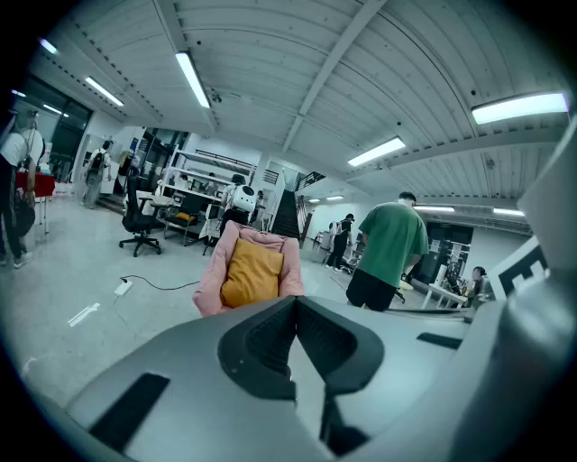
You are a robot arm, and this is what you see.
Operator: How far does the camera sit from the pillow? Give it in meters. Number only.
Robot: 0.82
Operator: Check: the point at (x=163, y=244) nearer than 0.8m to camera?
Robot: No.
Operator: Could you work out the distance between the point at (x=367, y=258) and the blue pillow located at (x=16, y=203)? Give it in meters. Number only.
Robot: Can't see any blue pillow.
